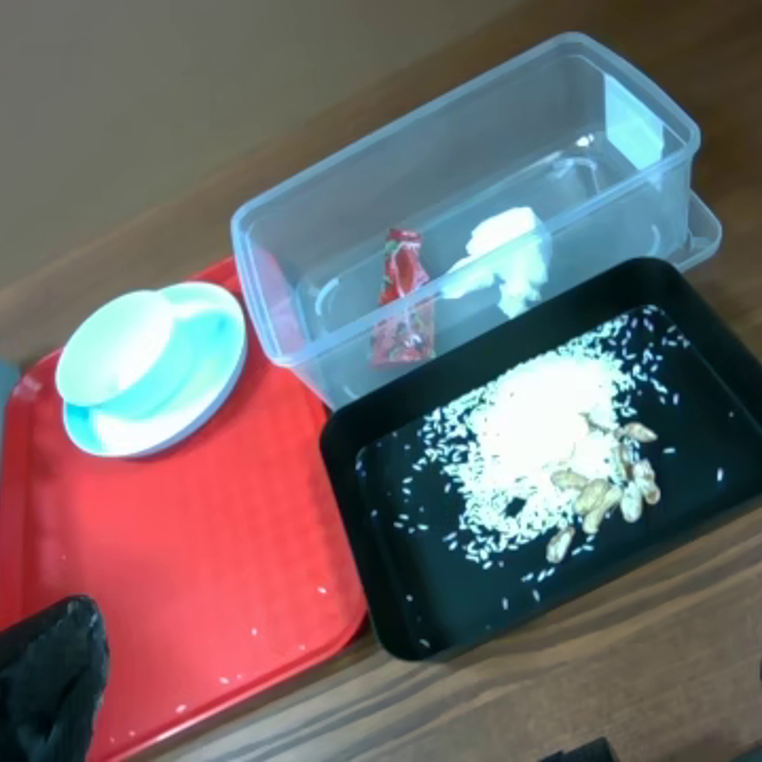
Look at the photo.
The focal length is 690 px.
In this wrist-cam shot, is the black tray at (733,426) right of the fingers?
yes

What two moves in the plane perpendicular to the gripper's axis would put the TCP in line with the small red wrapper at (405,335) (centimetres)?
It's 2.2 cm to the left and 9.3 cm down in the gripper's frame.

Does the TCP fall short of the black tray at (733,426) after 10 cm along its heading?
yes

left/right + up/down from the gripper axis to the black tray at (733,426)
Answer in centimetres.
The alignment correction needed for the black tray at (733,426) in the gripper frame is 18.2 cm to the right and 13.0 cm down.

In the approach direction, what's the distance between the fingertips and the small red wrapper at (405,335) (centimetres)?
35.7 cm more.

